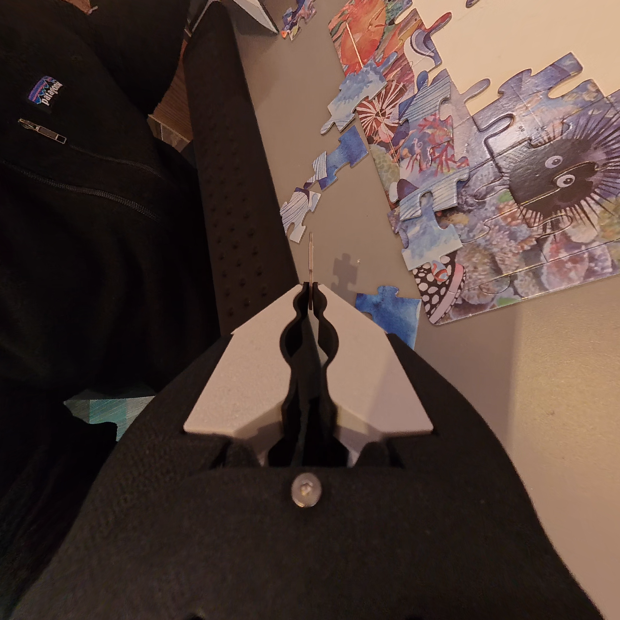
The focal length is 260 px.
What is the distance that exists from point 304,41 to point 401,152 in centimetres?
19.7

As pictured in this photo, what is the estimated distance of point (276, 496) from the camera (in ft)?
0.16

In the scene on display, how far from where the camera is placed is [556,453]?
0.12m

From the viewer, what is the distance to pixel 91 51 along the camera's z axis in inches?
11.46

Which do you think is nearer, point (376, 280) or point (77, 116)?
point (376, 280)

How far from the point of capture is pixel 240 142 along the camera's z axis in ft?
0.93

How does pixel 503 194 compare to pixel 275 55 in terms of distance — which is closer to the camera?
pixel 503 194

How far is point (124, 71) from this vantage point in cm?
35.4

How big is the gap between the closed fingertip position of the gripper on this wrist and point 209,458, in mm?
108

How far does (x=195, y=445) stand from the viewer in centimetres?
6.0

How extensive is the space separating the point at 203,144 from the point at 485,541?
0.41 metres

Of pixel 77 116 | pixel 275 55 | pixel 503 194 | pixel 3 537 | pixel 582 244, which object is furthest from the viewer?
pixel 275 55

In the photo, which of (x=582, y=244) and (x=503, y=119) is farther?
(x=503, y=119)

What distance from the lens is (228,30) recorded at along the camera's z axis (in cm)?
35.1

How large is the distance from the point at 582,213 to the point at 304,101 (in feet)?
0.82

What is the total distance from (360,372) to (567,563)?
0.14 metres

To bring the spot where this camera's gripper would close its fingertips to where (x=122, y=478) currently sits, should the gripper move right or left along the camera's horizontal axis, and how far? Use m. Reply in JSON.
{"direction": "left", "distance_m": 0.040}

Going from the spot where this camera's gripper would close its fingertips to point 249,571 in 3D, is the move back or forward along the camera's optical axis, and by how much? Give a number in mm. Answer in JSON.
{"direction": "back", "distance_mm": 112}

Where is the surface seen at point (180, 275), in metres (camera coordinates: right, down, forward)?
(-0.140, -0.037, 0.282)

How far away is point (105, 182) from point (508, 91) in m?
0.32

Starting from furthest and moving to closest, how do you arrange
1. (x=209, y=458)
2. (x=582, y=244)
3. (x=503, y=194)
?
(x=503, y=194)
(x=582, y=244)
(x=209, y=458)

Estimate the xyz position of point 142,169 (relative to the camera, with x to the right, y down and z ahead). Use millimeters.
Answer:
(-174, -146, 270)

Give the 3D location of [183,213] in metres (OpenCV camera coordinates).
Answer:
(-0.144, -0.110, 0.297)

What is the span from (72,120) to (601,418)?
1.445 feet

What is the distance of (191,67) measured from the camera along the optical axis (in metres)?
0.38

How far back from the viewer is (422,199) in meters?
0.17

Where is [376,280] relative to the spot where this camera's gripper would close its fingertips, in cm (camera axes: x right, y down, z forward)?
(4.8, -0.6, 3.7)
